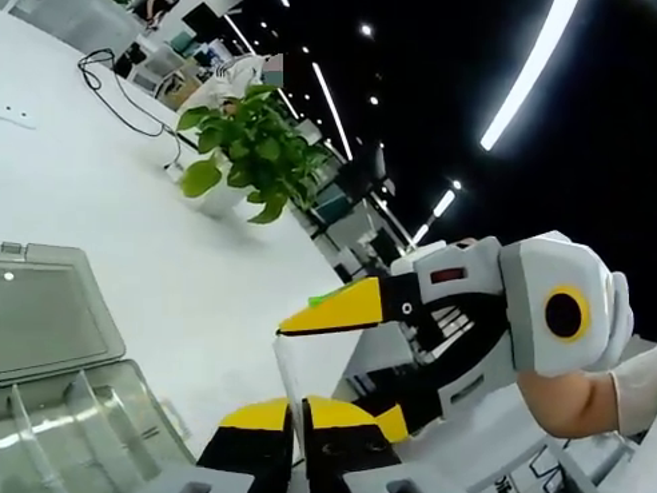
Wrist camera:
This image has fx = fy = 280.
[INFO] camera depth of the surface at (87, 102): 380 mm
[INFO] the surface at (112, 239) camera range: 275 mm
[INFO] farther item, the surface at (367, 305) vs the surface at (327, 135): the surface at (327, 135)
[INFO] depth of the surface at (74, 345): 132 mm
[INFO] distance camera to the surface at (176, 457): 139 mm
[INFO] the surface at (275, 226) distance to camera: 1155 mm
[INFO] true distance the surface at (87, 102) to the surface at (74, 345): 572 mm
